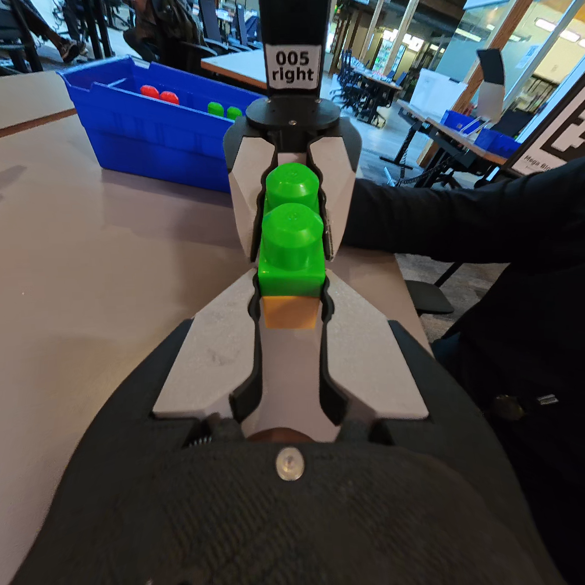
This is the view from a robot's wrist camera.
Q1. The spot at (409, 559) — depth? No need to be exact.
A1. It's roughly 4 centimetres from the lens.

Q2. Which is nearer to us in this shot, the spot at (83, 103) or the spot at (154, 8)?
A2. Looks like the spot at (83, 103).

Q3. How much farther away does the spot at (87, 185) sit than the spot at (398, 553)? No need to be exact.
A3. Looks like 27 centimetres.

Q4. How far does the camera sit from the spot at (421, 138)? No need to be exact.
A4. That's 468 centimetres.

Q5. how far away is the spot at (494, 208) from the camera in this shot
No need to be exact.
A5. Approximately 34 centimetres.

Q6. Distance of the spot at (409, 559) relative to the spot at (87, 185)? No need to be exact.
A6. My estimate is 43 centimetres.

